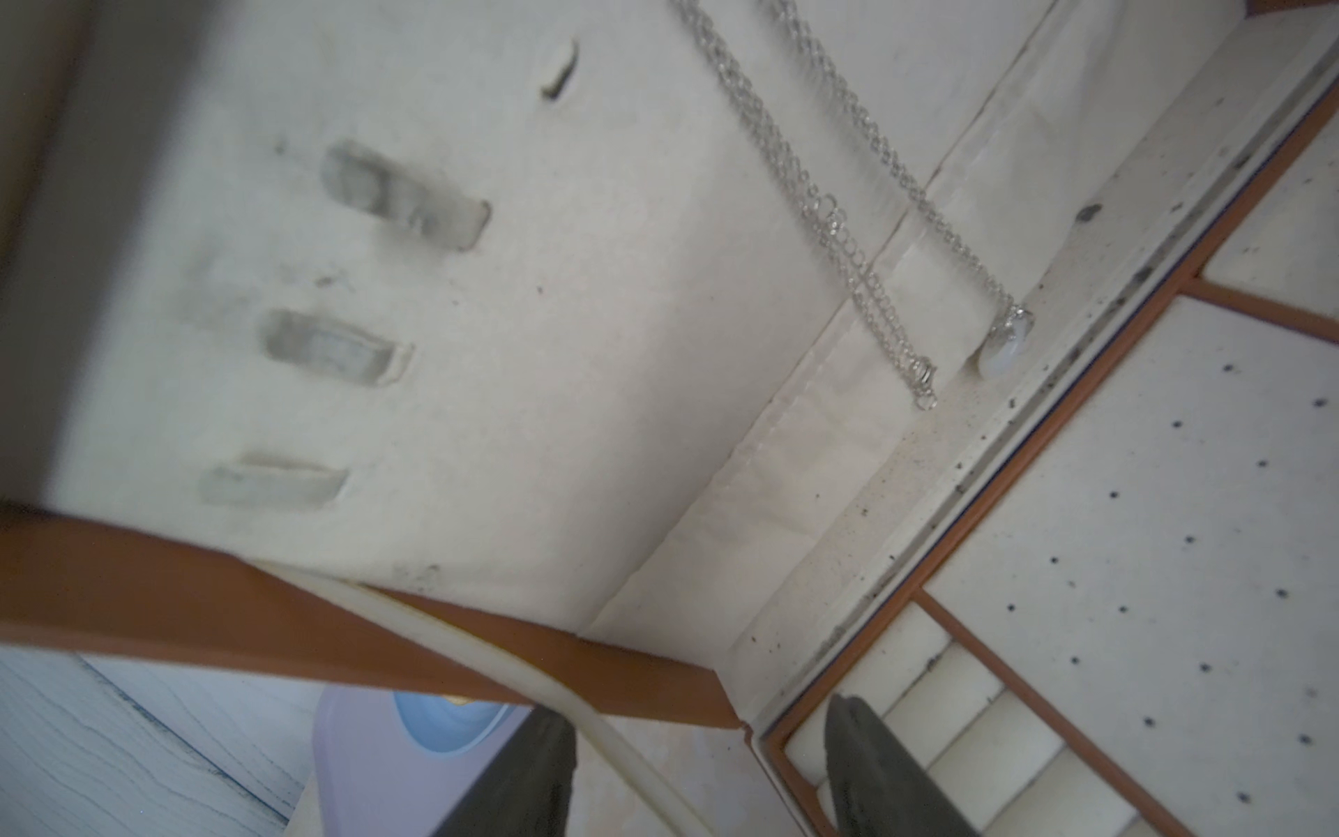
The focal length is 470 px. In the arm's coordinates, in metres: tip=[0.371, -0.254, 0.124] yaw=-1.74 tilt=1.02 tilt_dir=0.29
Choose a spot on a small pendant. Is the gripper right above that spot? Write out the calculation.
Small pendant: at (1011, 329)
Where the gripper would land: (778, 689)
Gap right in the picture ≈ 0.073 m
Gap up in the picture ≈ 0.077 m
Picture right, in the arm's axes = (cos(yaw), sin(yaw)) = (cos(-1.74), sin(-1.74)) = (-0.168, -0.986)
Picture up, in the arm's axes = (-sin(yaw), cos(yaw)) = (0.986, -0.168)
Move = gap right × picture right + gap up × picture up = 0.073 × (-0.168, -0.986) + 0.077 × (0.986, -0.168) = (0.064, -0.085) m
Target = tip + move = (0.371, -0.254) + (0.064, -0.085) = (0.435, -0.339) m
Distance to move = √(0.064² + (-0.085)²) = 0.106 m
Lined up (within 0.02 m)? 0.106 ≥ 0.02, so no
